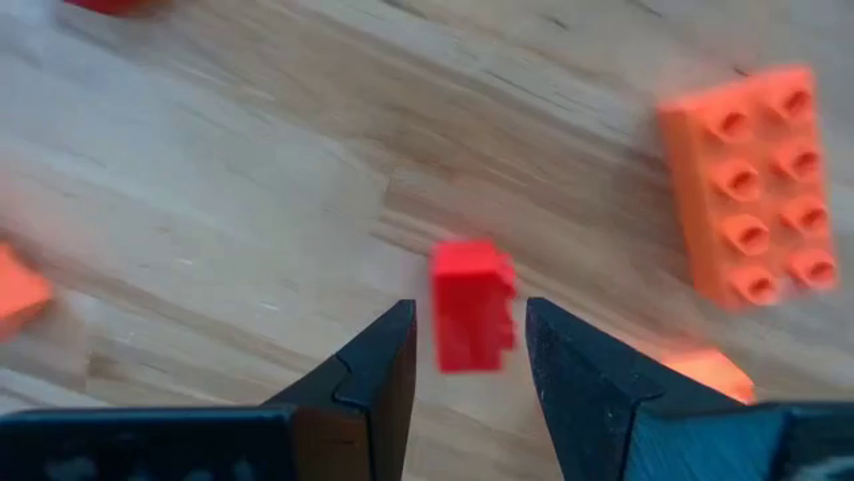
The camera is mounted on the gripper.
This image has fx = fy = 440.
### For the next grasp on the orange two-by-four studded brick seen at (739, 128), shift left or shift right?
right

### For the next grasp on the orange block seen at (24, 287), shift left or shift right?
left

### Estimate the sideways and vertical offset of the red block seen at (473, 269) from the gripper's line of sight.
left: 0.1 centimeters / up: 0.9 centimeters

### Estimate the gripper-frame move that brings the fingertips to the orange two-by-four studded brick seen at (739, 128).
right: 7.1 centimeters / up: 4.3 centimeters / forward: 2.4 centimeters

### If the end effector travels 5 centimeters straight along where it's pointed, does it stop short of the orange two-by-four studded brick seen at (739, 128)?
no

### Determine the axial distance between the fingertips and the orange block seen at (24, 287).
about 4.3 centimeters

